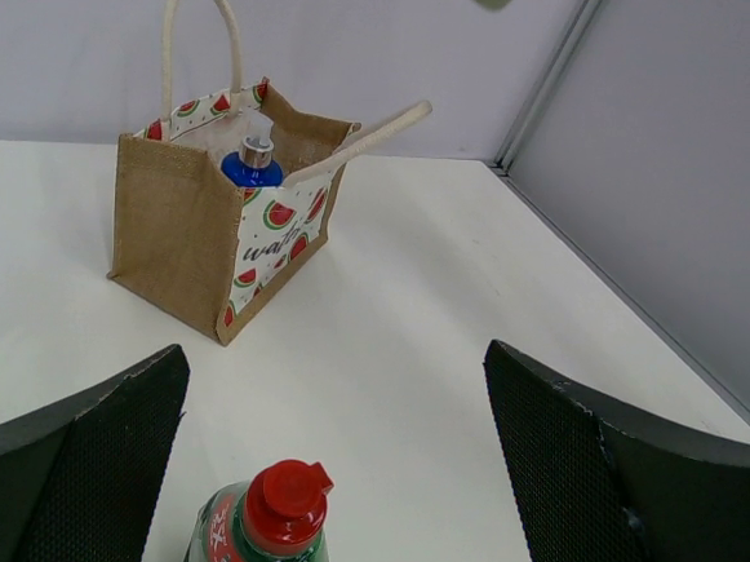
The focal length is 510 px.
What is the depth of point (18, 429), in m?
0.09
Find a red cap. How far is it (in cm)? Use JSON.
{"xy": [287, 505], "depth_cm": 17.2}
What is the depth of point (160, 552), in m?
0.33
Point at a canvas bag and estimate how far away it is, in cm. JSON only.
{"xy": [205, 247], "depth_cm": 42.3}
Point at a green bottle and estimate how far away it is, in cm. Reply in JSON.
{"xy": [257, 543], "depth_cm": 18.0}
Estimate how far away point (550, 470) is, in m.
0.11
